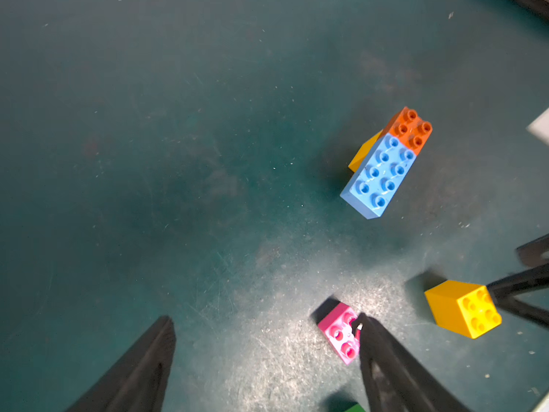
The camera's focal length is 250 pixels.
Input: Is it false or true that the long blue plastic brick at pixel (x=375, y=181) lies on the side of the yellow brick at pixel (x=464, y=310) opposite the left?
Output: false
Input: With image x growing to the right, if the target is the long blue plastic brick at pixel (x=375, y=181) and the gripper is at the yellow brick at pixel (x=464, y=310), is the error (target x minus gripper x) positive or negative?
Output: negative
